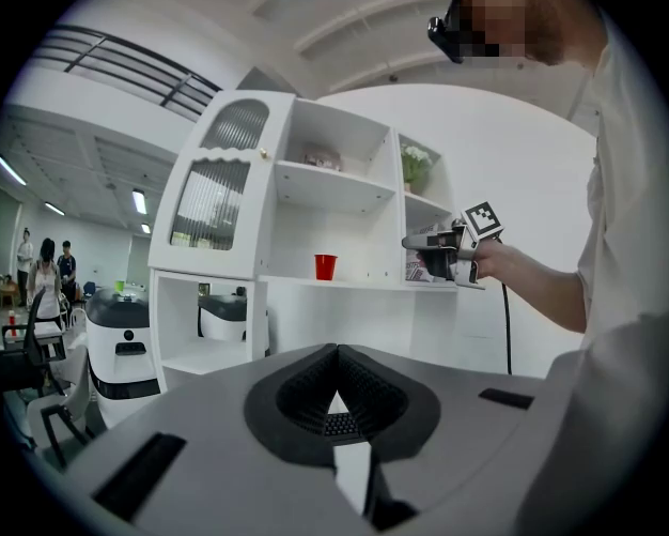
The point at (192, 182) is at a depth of 323 millimeters.
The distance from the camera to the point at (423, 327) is 705 millimeters.
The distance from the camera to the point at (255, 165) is 359 millimeters.
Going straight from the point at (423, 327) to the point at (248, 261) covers 790 millimeters.
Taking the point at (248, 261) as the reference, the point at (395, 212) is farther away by 149 millimeters.
